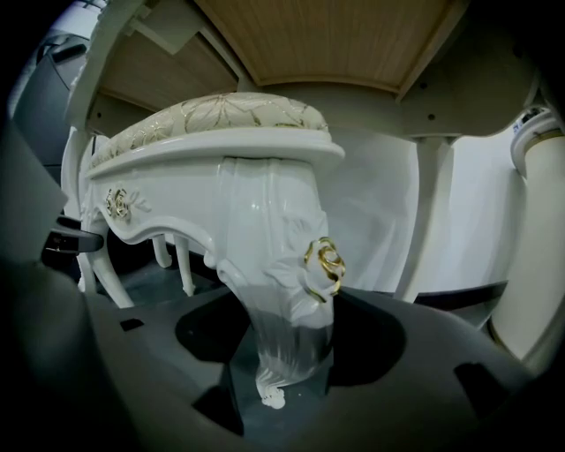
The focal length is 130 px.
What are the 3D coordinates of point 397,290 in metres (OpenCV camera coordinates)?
(0.300, 0.177, 0.270)

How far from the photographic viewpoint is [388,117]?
19.8cm

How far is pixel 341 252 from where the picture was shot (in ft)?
1.20

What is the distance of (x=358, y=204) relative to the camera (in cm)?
33.0

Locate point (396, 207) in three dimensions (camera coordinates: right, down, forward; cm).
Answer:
(31.0, -4.5, 30.5)

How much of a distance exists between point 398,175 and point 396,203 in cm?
7.8

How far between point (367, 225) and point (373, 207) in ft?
0.17

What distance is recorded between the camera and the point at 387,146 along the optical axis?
280 millimetres

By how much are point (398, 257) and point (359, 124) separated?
1.230 feet

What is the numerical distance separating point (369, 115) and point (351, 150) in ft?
0.34

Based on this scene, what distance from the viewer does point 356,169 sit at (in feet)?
1.03

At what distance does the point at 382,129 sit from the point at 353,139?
0.09 metres

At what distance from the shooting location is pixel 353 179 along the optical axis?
1.055ft

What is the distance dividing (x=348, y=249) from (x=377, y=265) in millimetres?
109

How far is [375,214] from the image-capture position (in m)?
0.32

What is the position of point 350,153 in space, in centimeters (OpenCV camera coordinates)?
(17.3, -18.5, 31.0)

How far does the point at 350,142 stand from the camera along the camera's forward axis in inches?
11.91

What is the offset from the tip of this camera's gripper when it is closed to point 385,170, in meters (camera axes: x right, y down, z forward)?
(0.277, -0.194, 0.190)

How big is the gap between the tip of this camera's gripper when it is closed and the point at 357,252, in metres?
0.33

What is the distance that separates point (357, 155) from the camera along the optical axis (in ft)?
1.00
